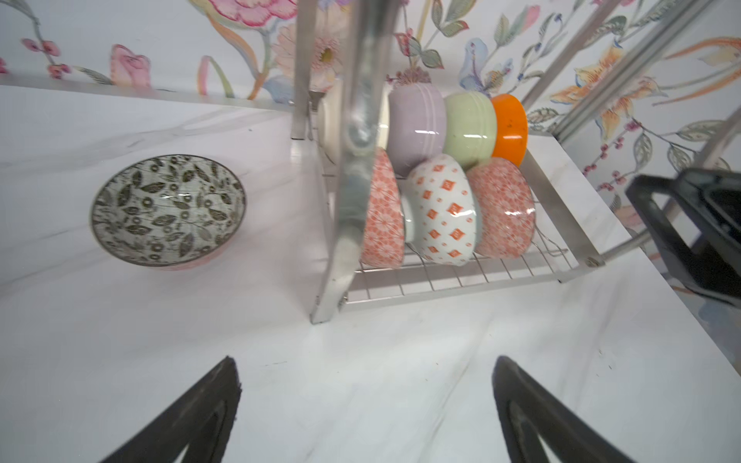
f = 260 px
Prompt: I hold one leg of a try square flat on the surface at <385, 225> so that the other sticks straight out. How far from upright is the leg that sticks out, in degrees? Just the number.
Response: 54

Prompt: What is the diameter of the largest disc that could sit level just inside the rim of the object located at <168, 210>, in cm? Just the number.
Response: 10.7

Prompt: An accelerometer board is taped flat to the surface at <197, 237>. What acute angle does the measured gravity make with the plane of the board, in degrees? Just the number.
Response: 82

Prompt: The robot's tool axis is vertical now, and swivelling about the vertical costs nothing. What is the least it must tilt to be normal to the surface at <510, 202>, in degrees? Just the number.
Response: 42

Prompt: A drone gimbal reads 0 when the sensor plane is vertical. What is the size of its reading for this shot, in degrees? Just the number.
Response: 54

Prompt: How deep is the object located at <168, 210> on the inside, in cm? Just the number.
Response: 4.6

